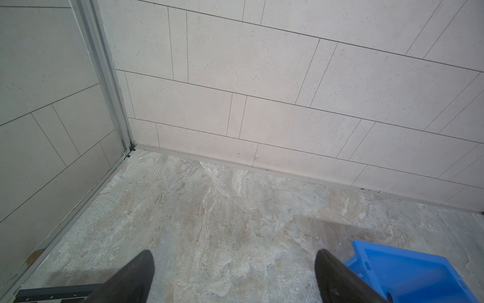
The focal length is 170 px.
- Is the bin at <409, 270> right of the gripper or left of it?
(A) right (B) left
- (A)
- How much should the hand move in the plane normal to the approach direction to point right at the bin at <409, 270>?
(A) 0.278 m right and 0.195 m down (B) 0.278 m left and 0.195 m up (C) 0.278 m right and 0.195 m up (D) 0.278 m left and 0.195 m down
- (A)
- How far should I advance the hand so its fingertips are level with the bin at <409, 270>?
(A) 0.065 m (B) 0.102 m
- (B)
